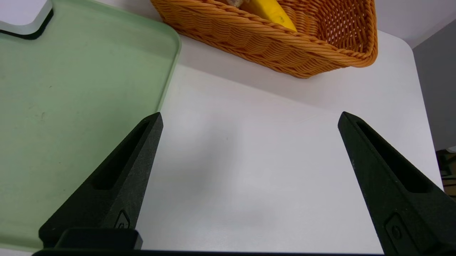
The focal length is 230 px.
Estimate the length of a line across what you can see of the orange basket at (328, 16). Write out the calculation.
Real size: about 22.4 cm
Opposite edges: (194, 38), (377, 38)
Size in pixels = 377 - 194 = 183 px
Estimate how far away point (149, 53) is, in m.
0.28
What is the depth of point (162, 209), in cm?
22.4
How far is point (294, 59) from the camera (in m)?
0.29
